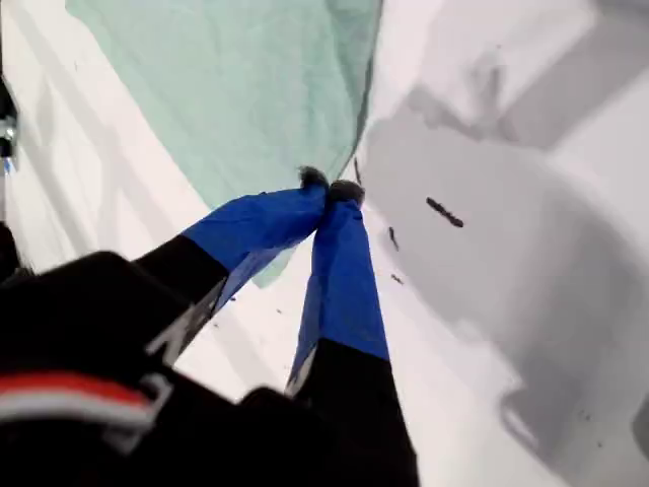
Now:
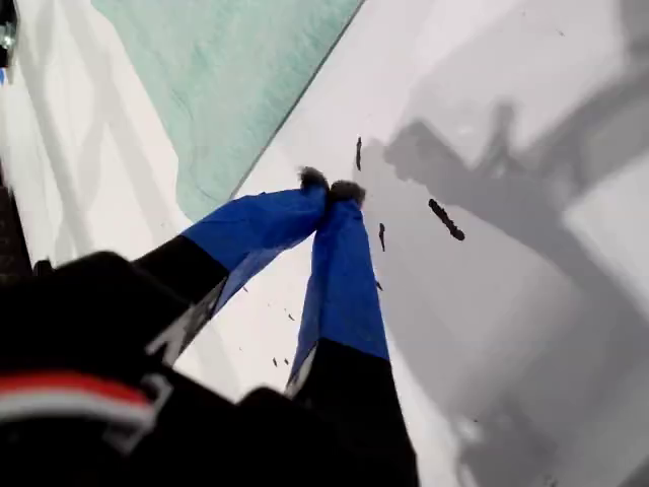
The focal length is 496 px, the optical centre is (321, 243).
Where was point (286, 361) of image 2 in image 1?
hidden
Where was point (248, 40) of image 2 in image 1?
[246, 78]
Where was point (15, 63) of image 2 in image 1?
[20, 150]
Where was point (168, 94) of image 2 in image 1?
[178, 143]
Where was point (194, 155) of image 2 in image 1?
[212, 191]
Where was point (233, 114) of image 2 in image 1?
[243, 145]
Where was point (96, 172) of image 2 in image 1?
[118, 231]
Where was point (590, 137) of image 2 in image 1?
[562, 90]
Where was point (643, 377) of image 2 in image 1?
out of view
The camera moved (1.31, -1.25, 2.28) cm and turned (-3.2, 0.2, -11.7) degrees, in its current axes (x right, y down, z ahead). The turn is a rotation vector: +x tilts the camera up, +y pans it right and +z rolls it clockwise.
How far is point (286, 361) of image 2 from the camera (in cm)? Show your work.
Same point in image 1: hidden, so can't triangulate
Depth by eye ~ 25.5 cm
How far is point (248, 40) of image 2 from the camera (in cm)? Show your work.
Same point in image 1: (246, 78)
Lens distortion: small
Corrected for the turn = (246, 78) rotated by (3.2, -0.2, 11.7) degrees = (281, 34)
Parallax in x = 281 - 248 = 33 px
Pixels from centre = 281 - 321 = -40 px
Depth = (focal length * move right - pixels from centre * move ahead) / parallax = (496 * 1.31 - (-40) * 2.28) / 33 = (649.76 - (-91.2)) / 33 = 740.96 / 33 = 22.5 cm
